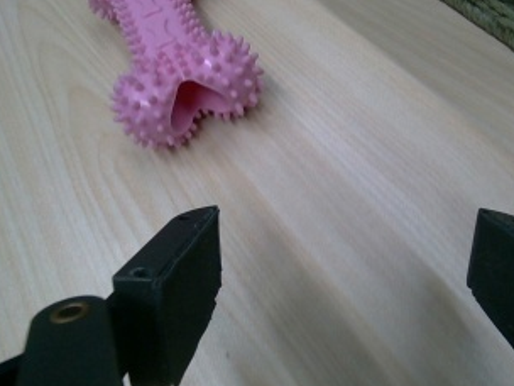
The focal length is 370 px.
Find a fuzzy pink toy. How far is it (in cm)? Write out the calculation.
Location: (191, 78)
Edge pixels: (123, 74), (248, 46)
Span in the image = sqrt((248 - 123)**2 + (74 - 46)**2) = 128 px
Real span ~ 4.8 cm
Distance = focal length * real span / span in the image = 370 * 4.8 / 128 = 13.9 cm
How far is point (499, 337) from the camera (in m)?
0.11
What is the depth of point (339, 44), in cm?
16.9
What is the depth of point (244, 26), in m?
0.18
